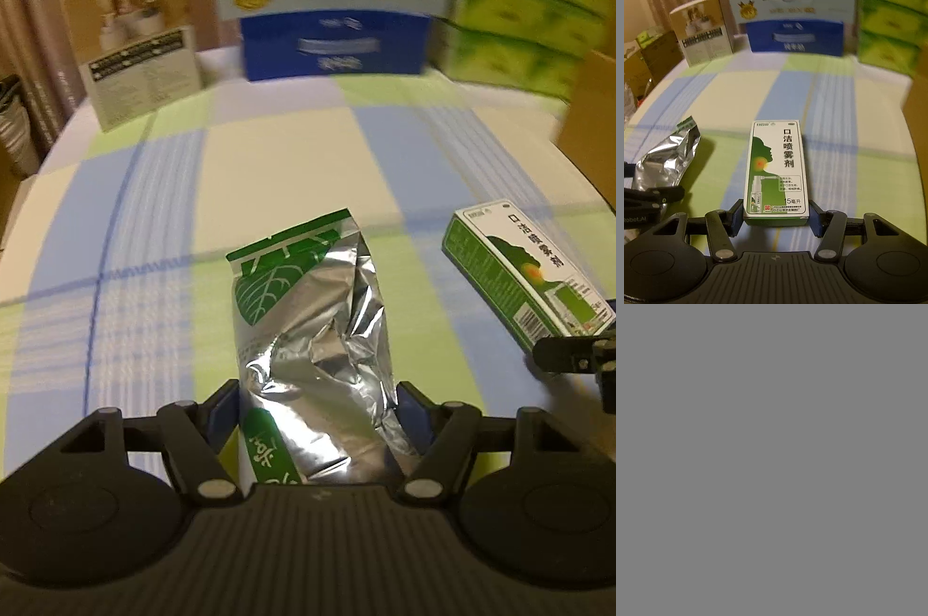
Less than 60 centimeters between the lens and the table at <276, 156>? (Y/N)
Y
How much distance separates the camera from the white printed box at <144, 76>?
About 29.9 centimeters
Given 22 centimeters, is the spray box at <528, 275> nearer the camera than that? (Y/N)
Y
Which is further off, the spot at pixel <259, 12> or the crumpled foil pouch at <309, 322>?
The spot at pixel <259, 12>
